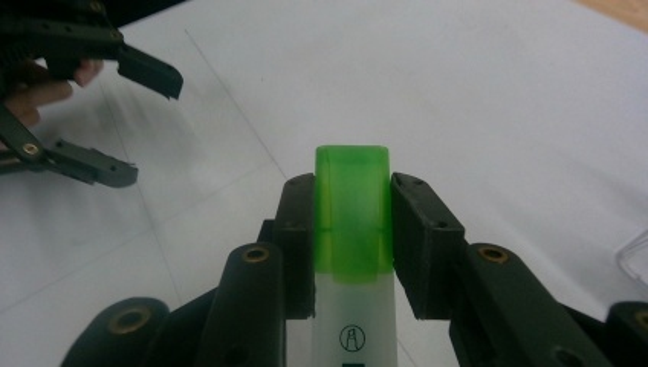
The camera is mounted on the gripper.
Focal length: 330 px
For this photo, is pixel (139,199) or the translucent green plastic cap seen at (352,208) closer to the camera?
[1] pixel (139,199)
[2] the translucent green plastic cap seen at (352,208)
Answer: [2]
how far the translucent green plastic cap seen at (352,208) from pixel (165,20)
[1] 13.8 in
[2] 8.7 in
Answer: [1]
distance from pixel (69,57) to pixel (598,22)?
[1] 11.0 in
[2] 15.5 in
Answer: [2]
